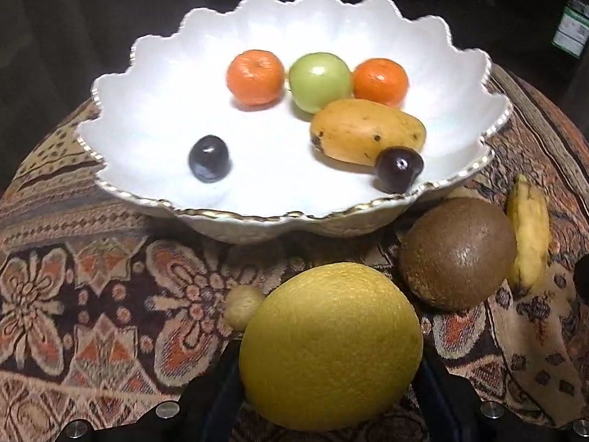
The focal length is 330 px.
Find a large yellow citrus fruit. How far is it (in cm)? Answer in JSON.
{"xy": [331, 351], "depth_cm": 8.9}
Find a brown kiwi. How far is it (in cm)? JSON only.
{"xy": [457, 253], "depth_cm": 14.4}
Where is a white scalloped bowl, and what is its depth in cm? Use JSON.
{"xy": [172, 97], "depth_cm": 22.3}
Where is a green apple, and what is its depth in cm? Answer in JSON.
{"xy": [319, 77], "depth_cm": 20.4}
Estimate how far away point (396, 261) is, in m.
0.185
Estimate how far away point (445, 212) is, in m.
0.154
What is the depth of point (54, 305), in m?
0.158
